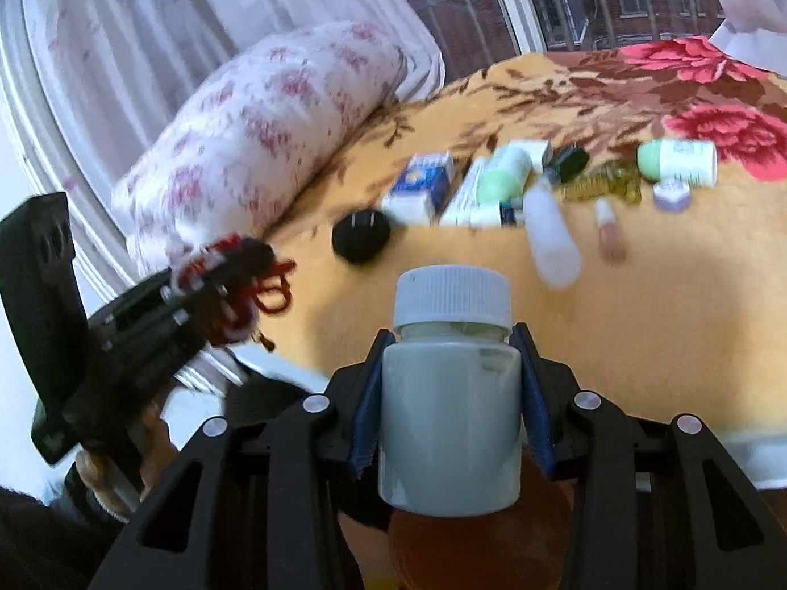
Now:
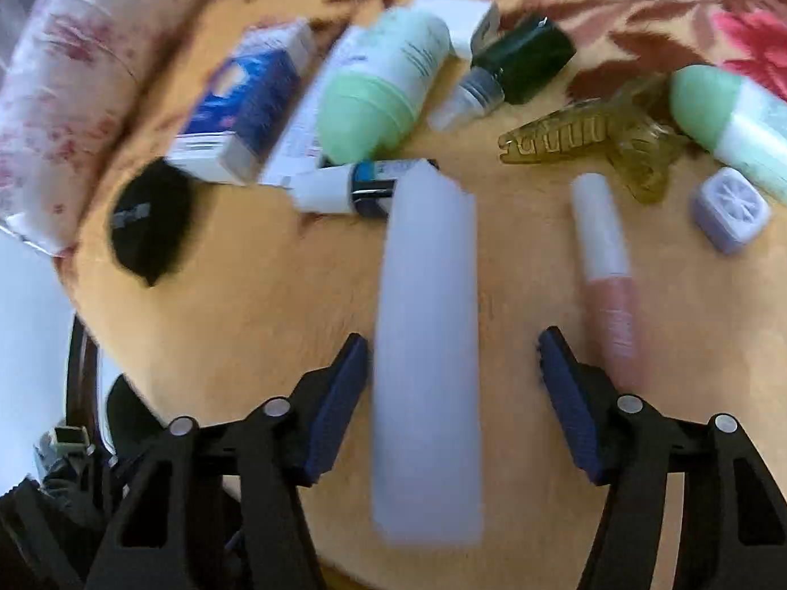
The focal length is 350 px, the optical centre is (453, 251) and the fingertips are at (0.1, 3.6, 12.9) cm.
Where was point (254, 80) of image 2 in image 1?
[431, 177]
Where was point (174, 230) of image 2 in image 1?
[381, 244]
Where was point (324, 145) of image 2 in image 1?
[479, 202]
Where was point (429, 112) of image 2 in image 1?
[527, 189]
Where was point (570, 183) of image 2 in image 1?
[593, 204]
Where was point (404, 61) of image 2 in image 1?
[514, 167]
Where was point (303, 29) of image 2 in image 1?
[450, 158]
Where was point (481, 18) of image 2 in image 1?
[544, 150]
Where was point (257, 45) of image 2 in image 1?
[427, 162]
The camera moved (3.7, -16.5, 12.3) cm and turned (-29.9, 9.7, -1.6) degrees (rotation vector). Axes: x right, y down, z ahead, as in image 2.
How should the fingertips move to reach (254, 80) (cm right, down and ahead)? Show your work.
Same point in image 1: (431, 177)
Lens distortion: too large to triangulate
Depth ~ 15.8 cm
Right of the camera ~ -11.3 cm
Down from the camera ~ -9.8 cm
Offset = (right, down, depth) - fingertips = (-11.3, -9.8, 15.8) - (0.1, 3.6, 12.9) = (-11.4, -13.4, 2.9) cm
If I closed now, would that point be between the fingertips? no
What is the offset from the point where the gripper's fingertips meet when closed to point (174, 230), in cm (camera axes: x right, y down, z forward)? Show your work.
Same point in image 1: (381, 244)
Lens distortion: large, but it has little effect on this depth
Without the rotation = (381, 244) rotated by (29.9, -9.7, 1.6) degrees = (299, 29)
Parallax in y = 29 - 230 = -201 px
Pixels from centre = 29 - 251 = -222 px
Depth = (focal length * move down - pixels from centre * move ahead) / parallax = (350 * (-16.5) - (-222) * 12.3) / (-201) = (-5775 - (-2730.6)) / (-201) = -3044.4 / (-201) = 15.1 cm
Right of the camera ~ -15.7 cm
Down from the camera ~ -1.2 cm
Offset = (right, down, depth) - fingertips = (-15.7, -1.2, 15.1) - (0.1, 3.6, 12.9) = (-15.8, -4.8, 2.2) cm
If I closed now, would that point be between the fingertips? no
